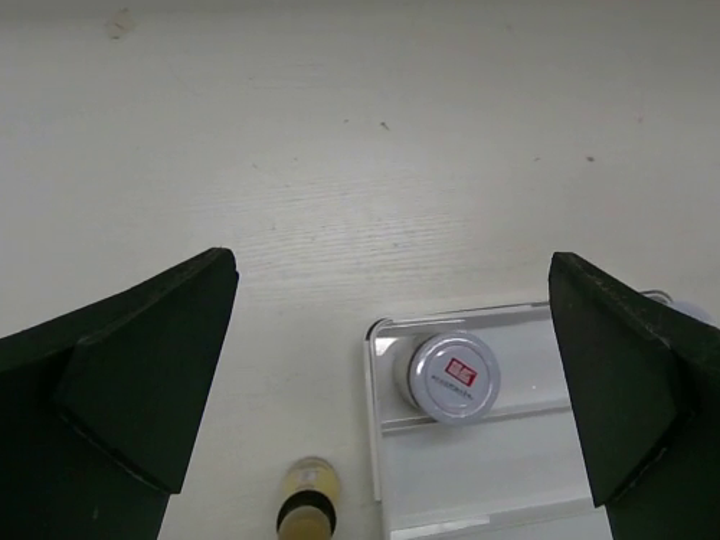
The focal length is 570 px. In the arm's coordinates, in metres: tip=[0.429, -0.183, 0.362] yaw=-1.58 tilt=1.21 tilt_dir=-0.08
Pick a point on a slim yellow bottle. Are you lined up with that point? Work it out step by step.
Slim yellow bottle: pixel (307, 517)
Spot straight below the gripper: (333, 345)
Error right in the picture: about -0.016 m
Error up in the picture: about -0.103 m
Picture right, in the arm's axes = (cos(yaw), sin(yaw)) = (cos(-1.58), sin(-1.58)) = (-0.009, -1.000)
Picture up, in the arm's axes = (-sin(yaw), cos(yaw)) = (1.000, -0.009)
Move = error right * picture right + error up * picture up = -0.016 * (-0.009, -1.000) + (-0.103) * (1.000, -0.009) = (-0.103, 0.017) m
Goal = tip + move = (0.429, -0.183) + (-0.103, 0.017) = (0.326, -0.166) m
Distance to move = sqrt((-0.103)^2 + 0.017^2) = 0.104 m
Lined up (within 0.02 m)? 0.104 >= 0.02, so no
